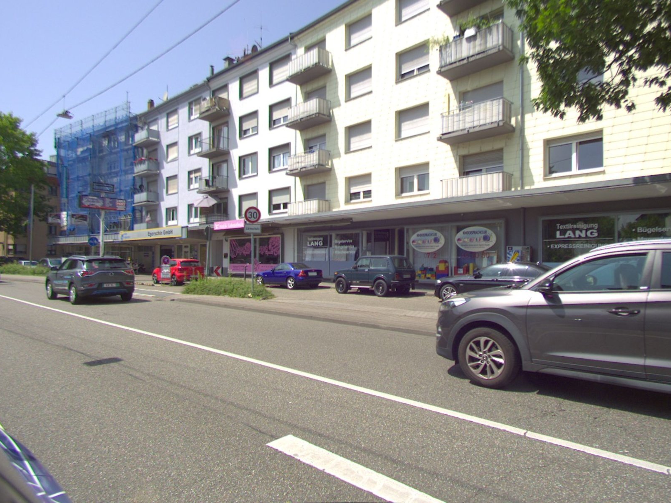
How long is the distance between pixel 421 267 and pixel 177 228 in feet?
82.3

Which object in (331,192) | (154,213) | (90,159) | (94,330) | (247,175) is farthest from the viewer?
(90,159)

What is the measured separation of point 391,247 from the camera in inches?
910

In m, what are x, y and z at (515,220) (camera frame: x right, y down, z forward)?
(7.21, -1.21, 16.41)

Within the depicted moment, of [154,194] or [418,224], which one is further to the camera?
[154,194]

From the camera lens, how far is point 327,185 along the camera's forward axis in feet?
80.0

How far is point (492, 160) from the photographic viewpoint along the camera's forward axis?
680 inches

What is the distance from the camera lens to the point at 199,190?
115ft

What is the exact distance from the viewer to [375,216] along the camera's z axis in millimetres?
20226

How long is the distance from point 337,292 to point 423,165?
726cm

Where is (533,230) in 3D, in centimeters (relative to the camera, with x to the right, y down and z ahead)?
(769, -78, 1592)

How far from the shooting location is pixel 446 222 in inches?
739

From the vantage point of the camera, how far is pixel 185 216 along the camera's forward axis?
36.3 meters

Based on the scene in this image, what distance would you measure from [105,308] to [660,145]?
60.3 feet

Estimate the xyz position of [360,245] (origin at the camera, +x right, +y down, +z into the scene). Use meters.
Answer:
(1.64, -0.36, 27.63)

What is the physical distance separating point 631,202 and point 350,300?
1016cm

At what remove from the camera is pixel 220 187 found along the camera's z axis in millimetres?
31454

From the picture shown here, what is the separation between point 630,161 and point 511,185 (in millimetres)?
3996

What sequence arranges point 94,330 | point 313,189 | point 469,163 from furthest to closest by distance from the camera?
1. point 313,189
2. point 469,163
3. point 94,330

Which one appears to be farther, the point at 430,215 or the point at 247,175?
the point at 247,175

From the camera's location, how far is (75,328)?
9607 millimetres

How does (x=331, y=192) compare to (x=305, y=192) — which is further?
(x=305, y=192)

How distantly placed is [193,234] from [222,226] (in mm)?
5040
